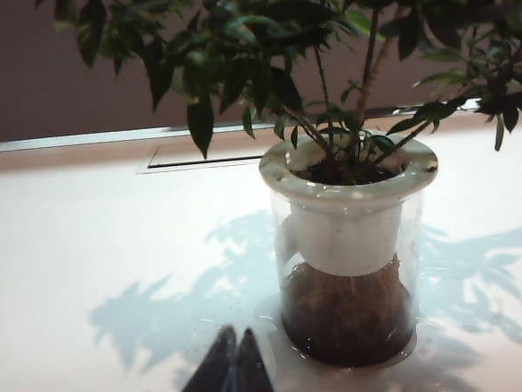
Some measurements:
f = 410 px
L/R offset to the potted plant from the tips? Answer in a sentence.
Centering the tool tip on the potted plant calls for a sideways translation of 8.9 cm to the right.
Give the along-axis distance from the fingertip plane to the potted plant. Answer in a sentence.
The along-axis distance from the fingertips to the potted plant works out to 13.4 cm.
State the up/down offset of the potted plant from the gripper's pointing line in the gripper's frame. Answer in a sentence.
Viewed through the wrist-mounted camera, the potted plant is displaced vertically from the gripper's boresight by 5.4 cm up.
